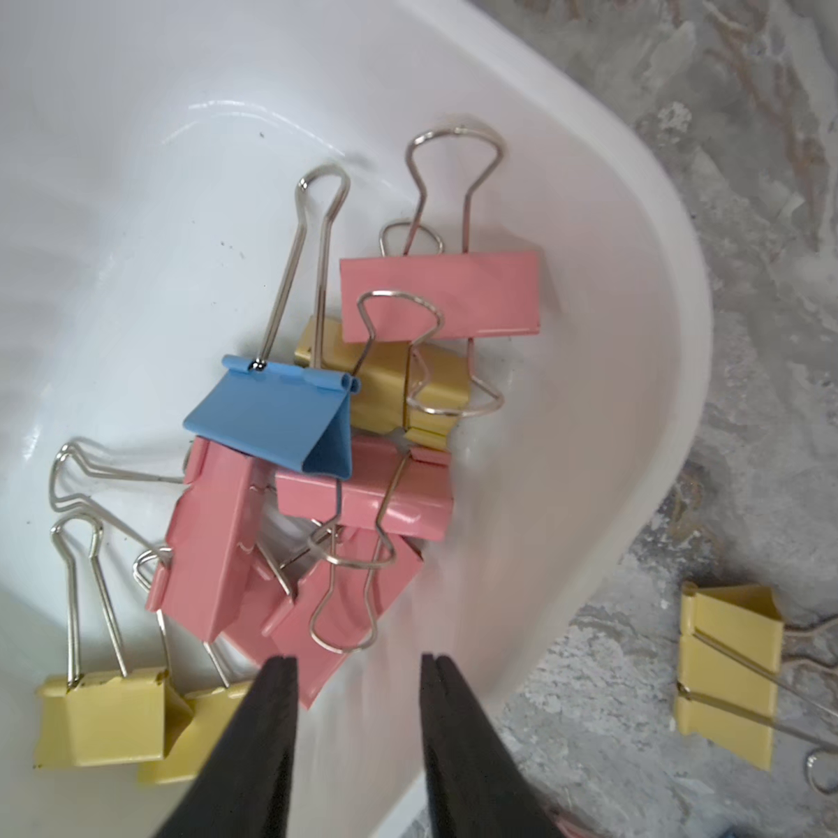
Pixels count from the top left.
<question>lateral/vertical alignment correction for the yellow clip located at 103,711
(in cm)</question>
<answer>8.9 centimeters left / 6.9 centimeters down</answer>
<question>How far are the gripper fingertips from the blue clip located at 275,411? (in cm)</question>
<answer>6.6 centimeters</answer>
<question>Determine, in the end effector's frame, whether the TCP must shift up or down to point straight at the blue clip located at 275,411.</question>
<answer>Up</answer>
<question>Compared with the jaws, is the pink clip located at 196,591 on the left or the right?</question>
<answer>Left</answer>
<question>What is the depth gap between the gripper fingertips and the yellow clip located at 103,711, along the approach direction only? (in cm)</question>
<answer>3.8 centimeters</answer>
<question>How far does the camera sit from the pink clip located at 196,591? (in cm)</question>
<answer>14.1 centimeters</answer>
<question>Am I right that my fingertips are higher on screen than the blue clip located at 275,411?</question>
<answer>No</answer>
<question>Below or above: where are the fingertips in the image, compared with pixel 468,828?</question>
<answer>Above</answer>
